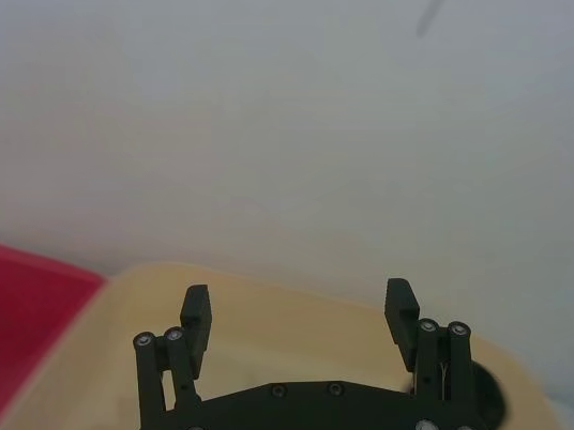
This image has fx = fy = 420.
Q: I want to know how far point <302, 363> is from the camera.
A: I'd estimate 39.4 cm.
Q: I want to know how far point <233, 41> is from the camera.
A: I'd estimate 32.5 cm.
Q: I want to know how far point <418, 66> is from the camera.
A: I'd estimate 32.8 cm.
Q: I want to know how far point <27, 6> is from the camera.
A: I'd estimate 32.0 cm.
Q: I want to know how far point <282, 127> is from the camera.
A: I'd estimate 35.7 cm.
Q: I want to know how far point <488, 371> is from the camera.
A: I'd estimate 36.1 cm.
